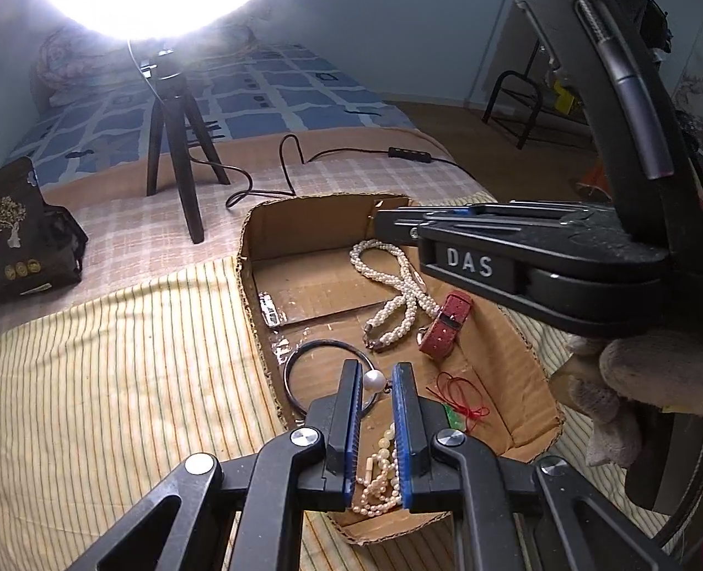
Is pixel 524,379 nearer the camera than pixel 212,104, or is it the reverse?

pixel 524,379

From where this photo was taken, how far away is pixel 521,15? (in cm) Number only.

141.5

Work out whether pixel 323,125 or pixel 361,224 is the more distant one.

pixel 323,125

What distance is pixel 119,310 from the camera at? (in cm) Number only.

25.9

